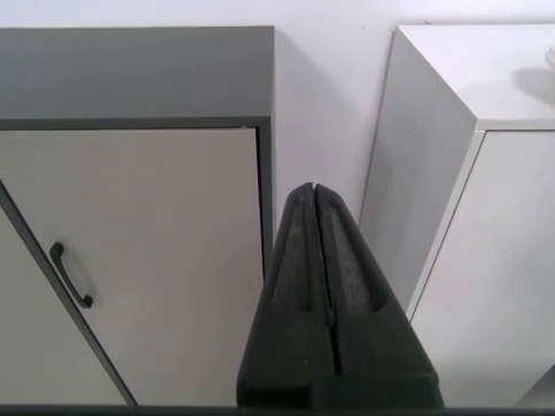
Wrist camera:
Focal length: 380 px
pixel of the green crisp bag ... No green crisp bag visible
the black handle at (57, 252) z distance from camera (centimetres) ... 40.7
